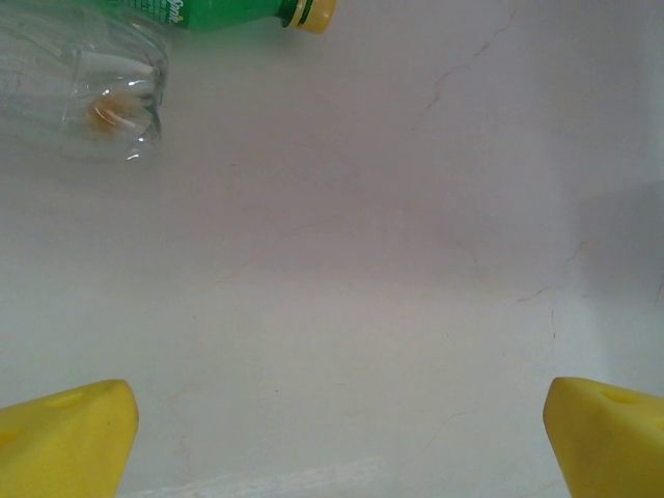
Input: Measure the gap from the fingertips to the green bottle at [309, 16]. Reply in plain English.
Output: The green bottle at [309, 16] sits 7.0 inches from the gripper's fingertips.
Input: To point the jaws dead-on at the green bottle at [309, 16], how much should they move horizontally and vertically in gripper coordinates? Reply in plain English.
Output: The sideways and vertical offset from the gripper's axis to the green bottle at [309, 16] is 0.5 inches left and 3.5 inches up.
